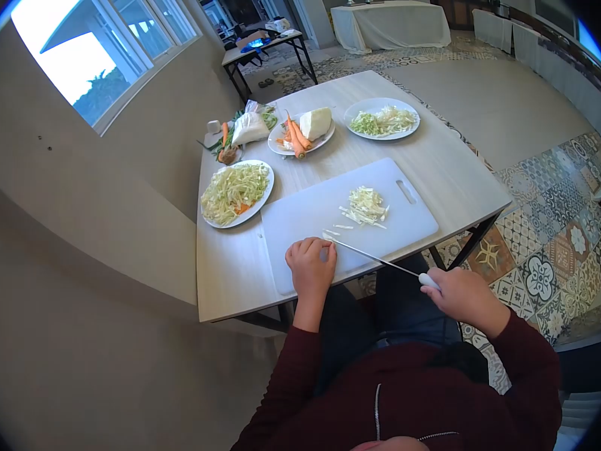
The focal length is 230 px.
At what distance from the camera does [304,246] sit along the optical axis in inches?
16.62

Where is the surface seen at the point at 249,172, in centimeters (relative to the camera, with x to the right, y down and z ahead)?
(-13.4, -13.9, 59.1)

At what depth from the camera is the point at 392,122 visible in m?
0.560

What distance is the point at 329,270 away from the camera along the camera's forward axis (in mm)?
407

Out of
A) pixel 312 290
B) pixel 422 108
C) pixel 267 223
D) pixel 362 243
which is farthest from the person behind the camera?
pixel 422 108

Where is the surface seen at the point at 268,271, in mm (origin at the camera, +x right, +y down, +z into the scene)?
(-66, 97, 477)

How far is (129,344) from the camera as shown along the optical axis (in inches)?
14.30

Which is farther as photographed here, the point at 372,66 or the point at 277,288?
the point at 372,66

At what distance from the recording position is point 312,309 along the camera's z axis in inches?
15.41

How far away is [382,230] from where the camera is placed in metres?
0.445

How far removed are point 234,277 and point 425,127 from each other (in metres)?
0.648

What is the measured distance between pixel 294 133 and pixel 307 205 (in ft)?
0.868

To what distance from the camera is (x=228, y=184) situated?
21.97 inches

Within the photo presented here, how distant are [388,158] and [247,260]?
0.422 metres

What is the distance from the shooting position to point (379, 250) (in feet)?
1.395

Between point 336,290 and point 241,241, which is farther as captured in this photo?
point 336,290

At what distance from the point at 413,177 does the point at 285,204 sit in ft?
1.030

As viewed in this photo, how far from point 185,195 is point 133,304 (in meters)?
0.392

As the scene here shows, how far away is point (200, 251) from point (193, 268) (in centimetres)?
5.3

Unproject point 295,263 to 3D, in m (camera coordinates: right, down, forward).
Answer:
(-0.009, 0.070, 0.420)

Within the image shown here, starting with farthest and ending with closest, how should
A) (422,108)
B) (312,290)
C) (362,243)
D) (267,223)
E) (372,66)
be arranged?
1. (372,66)
2. (422,108)
3. (267,223)
4. (362,243)
5. (312,290)

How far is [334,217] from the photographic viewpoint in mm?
489

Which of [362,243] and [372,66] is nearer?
[362,243]
